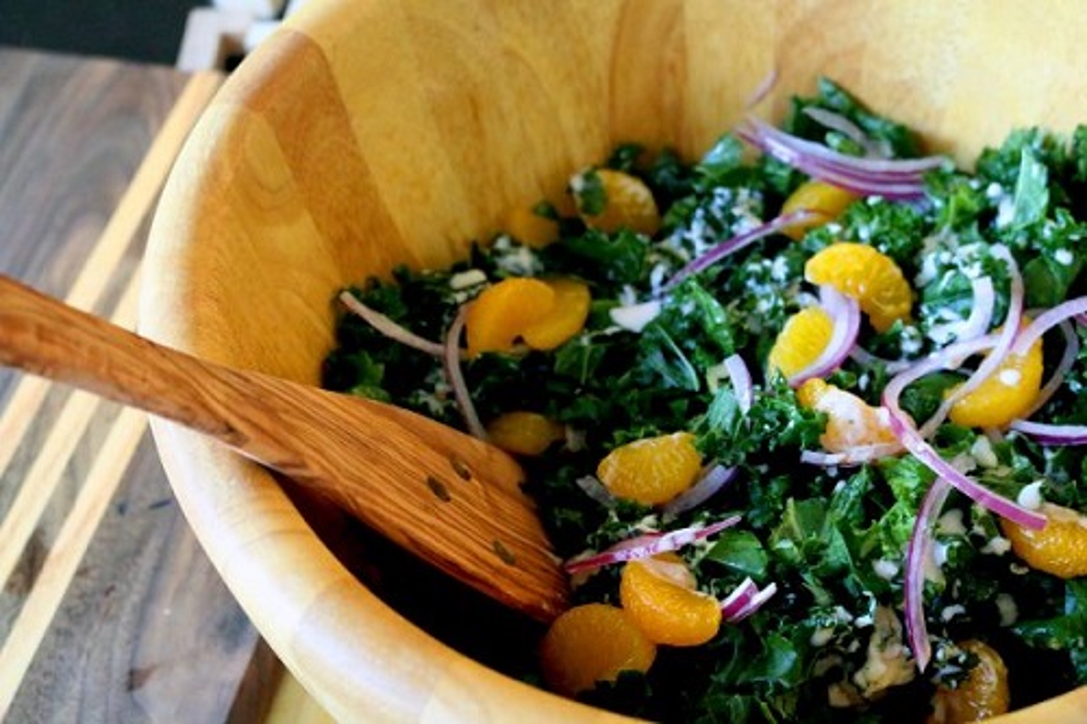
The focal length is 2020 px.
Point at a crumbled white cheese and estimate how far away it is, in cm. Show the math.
Pixel: (885, 657)
Edge pixels: (877, 694), (892, 612)
Span in pixels = √((892 − 877)² + (694 − 612)²) = 83 px
Physical span ≈ 2.3 cm
Depth = focal length × physical span / span in pixels = 2020 × 2.3 / 83 = 56.0 cm
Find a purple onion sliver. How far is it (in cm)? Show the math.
Pixel: (918, 570)
Edge pixels: (918, 668), (935, 479)
Span in pixels = √((935 − 918)² + (668 − 479)²) = 190 px
Physical span ≈ 5.1 cm
Depth = focal length × physical span / span in pixels = 2020 × 5.1 / 190 = 54.2 cm
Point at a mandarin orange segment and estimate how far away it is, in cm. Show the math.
Pixel: (592, 648)
Edge pixels: (542, 659), (644, 635)
Span in pixels = √((644 − 542)² + (659 − 635)²) = 105 px
Physical span ≈ 2.9 cm
Depth = focal length × physical span / span in pixels = 2020 × 2.9 / 105 = 55.8 cm
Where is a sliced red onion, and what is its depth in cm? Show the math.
Pixel: (842, 164)
Edge pixels: (738, 133), (922, 185)
Span in pixels = √((922 − 738)² + (185 − 133)²) = 191 px
Physical span ≈ 6.2 cm
Depth = focal length × physical span / span in pixels = 2020 × 6.2 / 191 = 65.6 cm
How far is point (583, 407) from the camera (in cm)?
61.5
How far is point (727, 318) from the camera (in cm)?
62.1
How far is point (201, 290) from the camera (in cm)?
54.1
